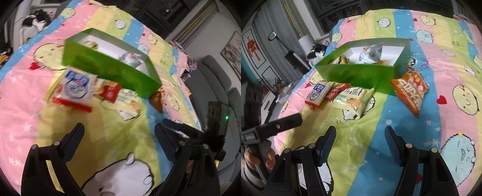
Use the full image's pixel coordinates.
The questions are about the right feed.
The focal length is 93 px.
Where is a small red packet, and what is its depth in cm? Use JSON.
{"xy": [337, 92], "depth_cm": 20.8}
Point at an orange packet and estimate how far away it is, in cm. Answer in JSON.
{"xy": [411, 90], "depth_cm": 13.0}
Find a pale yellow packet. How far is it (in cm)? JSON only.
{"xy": [354, 101], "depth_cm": 17.9}
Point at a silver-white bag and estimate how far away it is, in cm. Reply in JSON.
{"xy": [372, 54], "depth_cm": 19.4}
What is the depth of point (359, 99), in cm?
18.0
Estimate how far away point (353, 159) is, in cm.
13.1
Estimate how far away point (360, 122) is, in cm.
17.4
